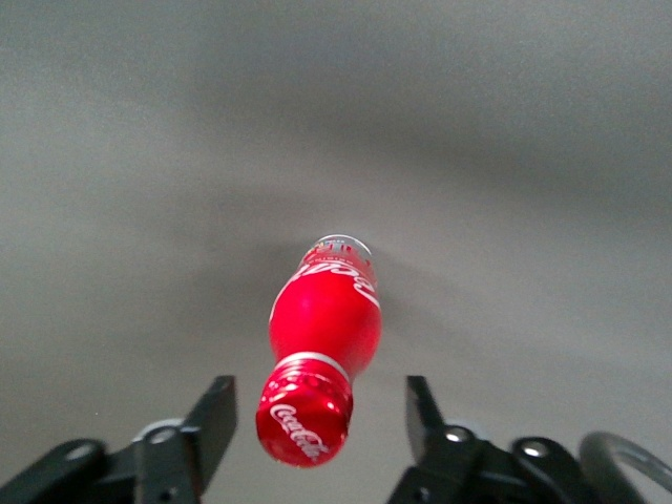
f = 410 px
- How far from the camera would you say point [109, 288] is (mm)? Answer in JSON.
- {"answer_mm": 296}
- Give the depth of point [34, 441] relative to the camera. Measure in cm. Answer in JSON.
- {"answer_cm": 32.5}
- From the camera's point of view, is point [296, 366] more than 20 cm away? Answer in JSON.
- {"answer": false}
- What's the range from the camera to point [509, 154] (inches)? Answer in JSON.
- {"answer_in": 10.5}
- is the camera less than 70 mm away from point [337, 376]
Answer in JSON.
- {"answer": false}
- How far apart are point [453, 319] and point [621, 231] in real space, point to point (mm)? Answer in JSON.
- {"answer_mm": 129}
